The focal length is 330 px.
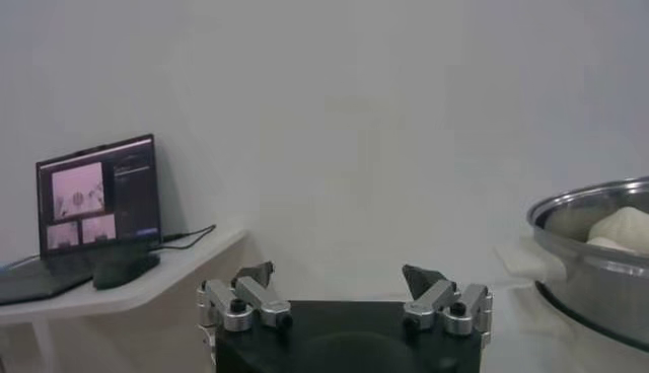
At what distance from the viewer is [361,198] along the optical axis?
0.722 metres

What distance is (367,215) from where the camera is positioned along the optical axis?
0.724 metres

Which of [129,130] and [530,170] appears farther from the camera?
[129,130]

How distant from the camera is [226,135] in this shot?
77.7 centimetres

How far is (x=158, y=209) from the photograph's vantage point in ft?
2.497

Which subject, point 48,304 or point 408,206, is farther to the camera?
point 408,206

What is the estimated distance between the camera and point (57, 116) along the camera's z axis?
0.877m

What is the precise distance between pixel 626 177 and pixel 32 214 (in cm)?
141.9

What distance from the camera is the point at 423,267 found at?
27.91 inches

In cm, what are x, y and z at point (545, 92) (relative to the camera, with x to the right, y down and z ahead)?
(41.1, -17.9, 62.0)

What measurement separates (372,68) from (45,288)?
0.704m

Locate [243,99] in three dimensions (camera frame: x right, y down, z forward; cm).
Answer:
(-18.7, -20.0, 75.7)

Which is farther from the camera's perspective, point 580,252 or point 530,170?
point 530,170

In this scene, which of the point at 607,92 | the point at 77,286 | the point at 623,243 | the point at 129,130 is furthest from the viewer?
the point at 129,130

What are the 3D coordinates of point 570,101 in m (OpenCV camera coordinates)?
(0.453, -0.159, 0.612)

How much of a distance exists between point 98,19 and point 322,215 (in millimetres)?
733

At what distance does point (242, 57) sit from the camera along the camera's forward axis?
74.6 centimetres

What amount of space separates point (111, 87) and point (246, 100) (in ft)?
1.226

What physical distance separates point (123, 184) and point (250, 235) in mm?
328

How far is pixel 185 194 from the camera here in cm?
81.8

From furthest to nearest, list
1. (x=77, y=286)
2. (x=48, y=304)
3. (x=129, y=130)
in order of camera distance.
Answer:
(x=129, y=130) > (x=77, y=286) > (x=48, y=304)

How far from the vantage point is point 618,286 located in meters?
0.252

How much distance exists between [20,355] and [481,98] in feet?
4.638
